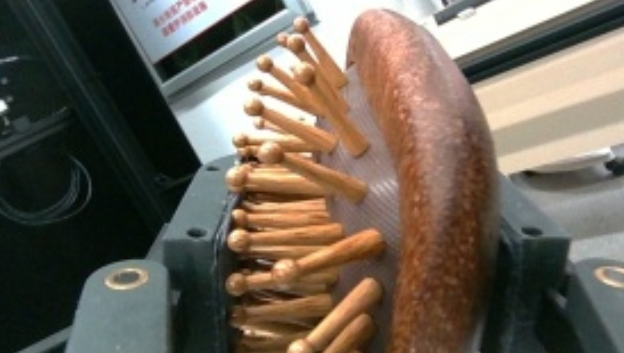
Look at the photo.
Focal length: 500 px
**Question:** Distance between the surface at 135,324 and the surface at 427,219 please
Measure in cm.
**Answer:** Approx. 4.1 centimetres.

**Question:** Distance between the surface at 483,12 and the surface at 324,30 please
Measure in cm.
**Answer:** Approx. 40.6 centimetres.

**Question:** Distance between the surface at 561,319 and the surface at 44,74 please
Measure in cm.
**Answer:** Approx. 150.1 centimetres.

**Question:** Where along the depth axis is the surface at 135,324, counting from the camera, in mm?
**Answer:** Approx. 64 millimetres.

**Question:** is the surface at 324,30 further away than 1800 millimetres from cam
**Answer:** Nope.

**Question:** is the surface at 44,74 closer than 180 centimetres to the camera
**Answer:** Yep.

